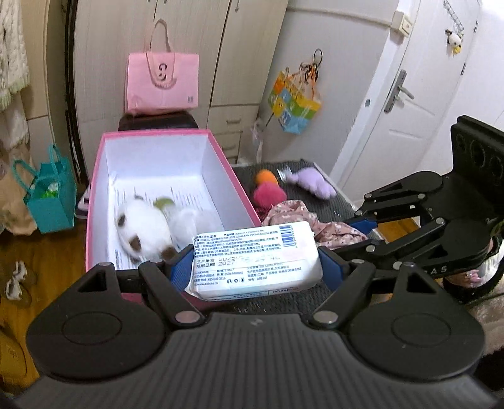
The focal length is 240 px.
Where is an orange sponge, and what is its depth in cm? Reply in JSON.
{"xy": [265, 175], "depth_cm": 49.6}
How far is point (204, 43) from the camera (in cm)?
93.3
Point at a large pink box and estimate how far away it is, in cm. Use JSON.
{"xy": [182, 165], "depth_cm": 45.2}
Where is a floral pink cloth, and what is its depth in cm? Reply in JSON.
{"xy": [333, 235], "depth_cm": 18.0}
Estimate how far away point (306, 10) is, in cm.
93.8
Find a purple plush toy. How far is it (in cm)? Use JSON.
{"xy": [308, 178], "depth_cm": 53.6}
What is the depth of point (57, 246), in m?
0.846
